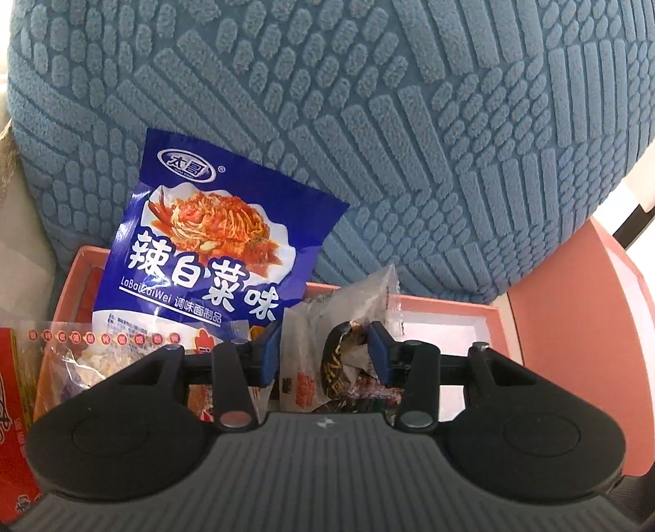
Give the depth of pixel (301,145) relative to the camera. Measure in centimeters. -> 13.8 centimeters
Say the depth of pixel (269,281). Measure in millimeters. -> 168 millimeters
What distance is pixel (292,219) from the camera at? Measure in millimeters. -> 171 millimeters
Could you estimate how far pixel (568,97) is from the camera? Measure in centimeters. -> 10.3 centimeters
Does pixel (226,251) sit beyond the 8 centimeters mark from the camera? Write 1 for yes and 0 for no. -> 1
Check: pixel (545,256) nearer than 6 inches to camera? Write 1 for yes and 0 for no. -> 0
